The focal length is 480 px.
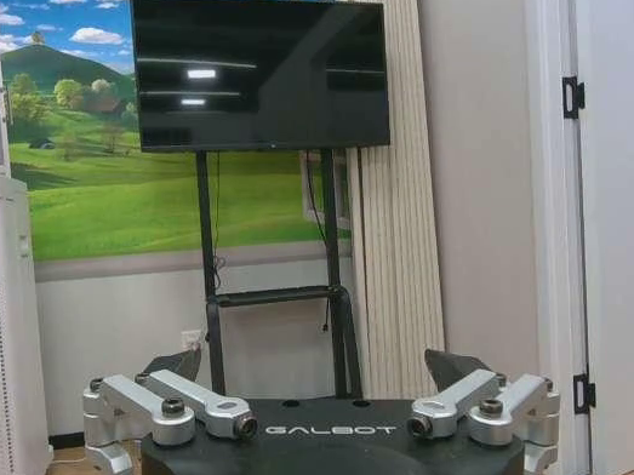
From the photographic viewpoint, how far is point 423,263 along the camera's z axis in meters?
2.076

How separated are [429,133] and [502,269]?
0.702m

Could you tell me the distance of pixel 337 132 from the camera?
1880mm

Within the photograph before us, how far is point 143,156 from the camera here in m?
1.892

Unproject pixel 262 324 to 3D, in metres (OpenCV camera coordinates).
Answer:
(-0.242, 0.380, 2.060)

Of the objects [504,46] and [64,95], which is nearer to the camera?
[504,46]

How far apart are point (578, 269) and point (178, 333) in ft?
4.925

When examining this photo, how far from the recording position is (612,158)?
4.936 ft

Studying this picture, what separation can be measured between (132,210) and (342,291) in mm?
920

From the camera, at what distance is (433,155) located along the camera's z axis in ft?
6.901

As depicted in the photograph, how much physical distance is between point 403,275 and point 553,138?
2.687ft

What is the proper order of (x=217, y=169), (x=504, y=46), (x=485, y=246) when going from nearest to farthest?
(x=504, y=46)
(x=485, y=246)
(x=217, y=169)

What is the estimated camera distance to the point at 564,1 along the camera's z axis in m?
1.490

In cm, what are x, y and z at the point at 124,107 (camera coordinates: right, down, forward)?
(-79.0, -53.4, 190.3)

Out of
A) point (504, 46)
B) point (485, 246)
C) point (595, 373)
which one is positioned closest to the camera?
point (595, 373)

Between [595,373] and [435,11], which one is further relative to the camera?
[435,11]

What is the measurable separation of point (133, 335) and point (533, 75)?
174.6cm

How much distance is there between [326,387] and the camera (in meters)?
2.138

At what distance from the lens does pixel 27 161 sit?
1.814 m

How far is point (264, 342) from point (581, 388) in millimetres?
1194

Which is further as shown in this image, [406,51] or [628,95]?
[406,51]

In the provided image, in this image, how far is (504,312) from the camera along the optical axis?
173.4 cm

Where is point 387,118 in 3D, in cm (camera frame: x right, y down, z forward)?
(27.9, -48.0, 193.6)
